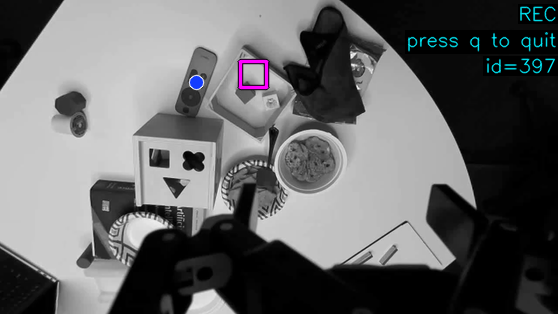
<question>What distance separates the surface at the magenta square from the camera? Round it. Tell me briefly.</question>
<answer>Looks like 65 cm.</answer>
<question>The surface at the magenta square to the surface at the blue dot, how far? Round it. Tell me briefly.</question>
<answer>About 12 cm.</answer>
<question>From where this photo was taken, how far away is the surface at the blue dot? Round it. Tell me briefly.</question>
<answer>The camera is 64 cm from the surface at the blue dot.</answer>
